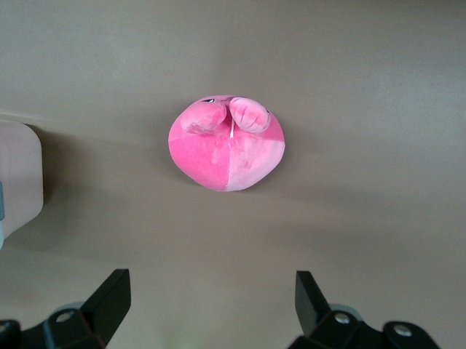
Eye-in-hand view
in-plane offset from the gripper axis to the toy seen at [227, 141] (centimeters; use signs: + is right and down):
0.3, -8.0
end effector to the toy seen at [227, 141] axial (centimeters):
22.9
